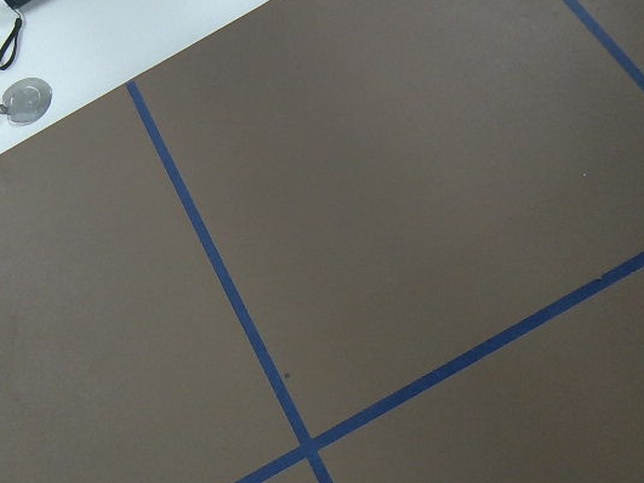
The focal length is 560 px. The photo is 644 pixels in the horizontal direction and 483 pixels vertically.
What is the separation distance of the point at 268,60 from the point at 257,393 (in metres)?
0.32

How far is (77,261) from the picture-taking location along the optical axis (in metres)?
0.53

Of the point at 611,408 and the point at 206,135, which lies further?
the point at 206,135

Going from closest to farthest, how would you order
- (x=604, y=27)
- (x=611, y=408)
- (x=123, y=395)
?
(x=611, y=408), (x=123, y=395), (x=604, y=27)

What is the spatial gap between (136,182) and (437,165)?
0.939ft

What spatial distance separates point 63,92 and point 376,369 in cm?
53.7

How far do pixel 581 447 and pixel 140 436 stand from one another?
0.35 meters

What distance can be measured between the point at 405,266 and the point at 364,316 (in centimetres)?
5.5

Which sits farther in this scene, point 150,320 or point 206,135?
point 206,135

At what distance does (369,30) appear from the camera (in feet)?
1.82

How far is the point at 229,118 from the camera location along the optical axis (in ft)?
1.80

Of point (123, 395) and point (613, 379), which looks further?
point (123, 395)

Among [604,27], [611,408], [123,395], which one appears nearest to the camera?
[611,408]

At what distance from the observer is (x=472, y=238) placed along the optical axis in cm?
48.2

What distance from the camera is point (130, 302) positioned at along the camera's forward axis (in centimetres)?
51.0

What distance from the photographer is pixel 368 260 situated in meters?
0.49

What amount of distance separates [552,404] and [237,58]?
1.401ft

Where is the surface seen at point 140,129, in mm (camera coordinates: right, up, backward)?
(-182, 112, -561)

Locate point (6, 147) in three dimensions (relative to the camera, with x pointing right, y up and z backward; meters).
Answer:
(-0.397, 0.119, -0.700)

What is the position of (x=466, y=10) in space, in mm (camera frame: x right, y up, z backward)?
(138, 222, -546)

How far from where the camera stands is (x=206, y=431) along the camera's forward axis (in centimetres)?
46.8

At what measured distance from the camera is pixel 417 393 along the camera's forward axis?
0.45 meters

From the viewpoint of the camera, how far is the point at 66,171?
0.56 meters
